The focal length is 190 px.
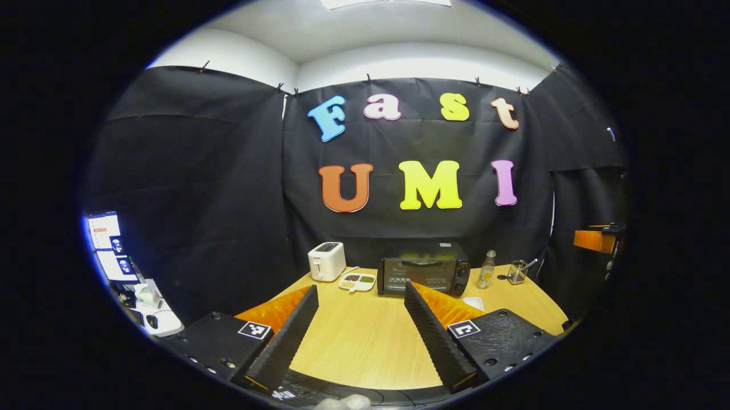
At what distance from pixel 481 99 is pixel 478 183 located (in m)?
0.655

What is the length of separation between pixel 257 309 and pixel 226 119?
107.4 cm

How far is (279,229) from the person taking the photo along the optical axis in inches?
38.56

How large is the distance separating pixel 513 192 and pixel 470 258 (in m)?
0.499

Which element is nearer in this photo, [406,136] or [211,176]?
[211,176]

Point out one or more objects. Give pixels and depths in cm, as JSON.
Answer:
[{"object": "table", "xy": [365, 336], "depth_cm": 40.6}]

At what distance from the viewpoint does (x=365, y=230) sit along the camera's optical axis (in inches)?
38.73

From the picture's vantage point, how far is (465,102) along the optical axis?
81.3 centimetres

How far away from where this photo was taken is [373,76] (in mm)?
956

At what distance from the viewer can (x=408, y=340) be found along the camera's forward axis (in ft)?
1.220

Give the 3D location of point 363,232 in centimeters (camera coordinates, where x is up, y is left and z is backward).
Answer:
(-14.3, 0.4, -98.6)

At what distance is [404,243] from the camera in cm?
76.3

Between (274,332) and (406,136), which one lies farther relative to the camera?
(406,136)

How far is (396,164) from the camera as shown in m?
0.955

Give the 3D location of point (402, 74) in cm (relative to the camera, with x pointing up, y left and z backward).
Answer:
(105.6, -26.6, -90.5)

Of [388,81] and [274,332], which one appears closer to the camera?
[274,332]

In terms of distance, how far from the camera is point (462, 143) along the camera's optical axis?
2.795 ft

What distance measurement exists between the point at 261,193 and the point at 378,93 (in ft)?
3.312
